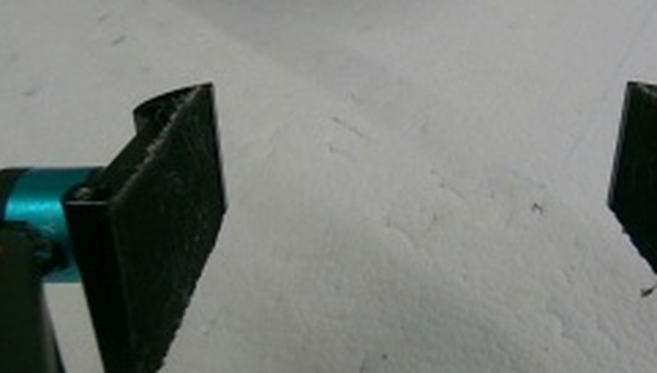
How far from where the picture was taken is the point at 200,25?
0.207 metres

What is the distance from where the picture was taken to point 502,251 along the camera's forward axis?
0.492ft

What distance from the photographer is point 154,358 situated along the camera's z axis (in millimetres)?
82

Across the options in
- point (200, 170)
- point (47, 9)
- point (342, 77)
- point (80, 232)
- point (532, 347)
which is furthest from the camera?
point (47, 9)

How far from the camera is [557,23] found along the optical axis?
0.198 metres

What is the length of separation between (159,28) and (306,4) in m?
0.052

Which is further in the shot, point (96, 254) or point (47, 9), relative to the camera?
point (47, 9)

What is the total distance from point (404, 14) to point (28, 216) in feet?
0.505

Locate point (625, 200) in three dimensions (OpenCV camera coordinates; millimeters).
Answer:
(52, 2, 100)

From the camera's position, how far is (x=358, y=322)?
14.2 centimetres

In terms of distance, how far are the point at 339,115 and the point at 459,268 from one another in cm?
6.0

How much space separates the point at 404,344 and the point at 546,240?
46 mm

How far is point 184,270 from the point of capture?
9.2 cm

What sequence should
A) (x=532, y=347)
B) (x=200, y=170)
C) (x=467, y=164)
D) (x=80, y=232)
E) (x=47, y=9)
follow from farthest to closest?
(x=47, y=9) > (x=467, y=164) > (x=532, y=347) > (x=200, y=170) > (x=80, y=232)

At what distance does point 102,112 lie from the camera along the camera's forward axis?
18.6cm

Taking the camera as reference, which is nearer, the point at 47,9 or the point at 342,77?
the point at 342,77

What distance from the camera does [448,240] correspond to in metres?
0.153

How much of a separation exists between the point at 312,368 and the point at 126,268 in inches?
2.84

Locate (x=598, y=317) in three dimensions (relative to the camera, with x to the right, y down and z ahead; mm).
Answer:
(65, 31, 139)

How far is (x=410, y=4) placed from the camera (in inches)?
8.17

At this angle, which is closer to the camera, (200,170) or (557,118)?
(200,170)

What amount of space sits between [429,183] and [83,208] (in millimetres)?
107

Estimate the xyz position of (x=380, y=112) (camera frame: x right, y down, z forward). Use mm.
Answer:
(16, -22, 179)
